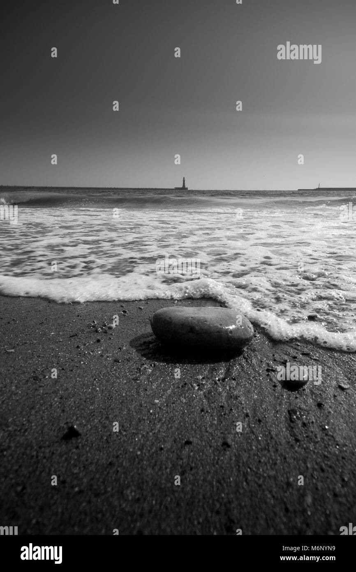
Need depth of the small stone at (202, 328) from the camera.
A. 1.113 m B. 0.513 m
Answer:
B
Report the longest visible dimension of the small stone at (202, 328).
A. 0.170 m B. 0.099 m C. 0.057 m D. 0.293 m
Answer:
A
